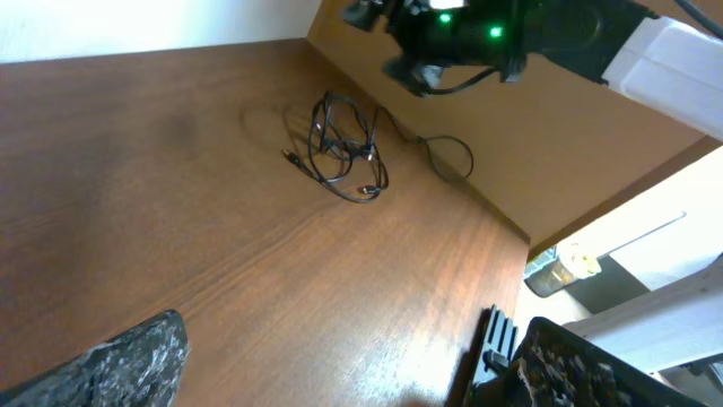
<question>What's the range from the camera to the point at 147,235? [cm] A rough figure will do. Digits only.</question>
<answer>43</answer>
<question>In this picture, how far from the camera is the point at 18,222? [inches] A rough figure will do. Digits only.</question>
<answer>15</answer>
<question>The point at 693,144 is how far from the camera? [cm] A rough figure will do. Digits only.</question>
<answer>70</answer>
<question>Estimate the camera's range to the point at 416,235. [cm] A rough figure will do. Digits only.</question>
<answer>70</answer>
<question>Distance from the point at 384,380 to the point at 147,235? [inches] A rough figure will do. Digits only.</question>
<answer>13</answer>
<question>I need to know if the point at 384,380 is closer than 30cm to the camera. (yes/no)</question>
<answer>no</answer>
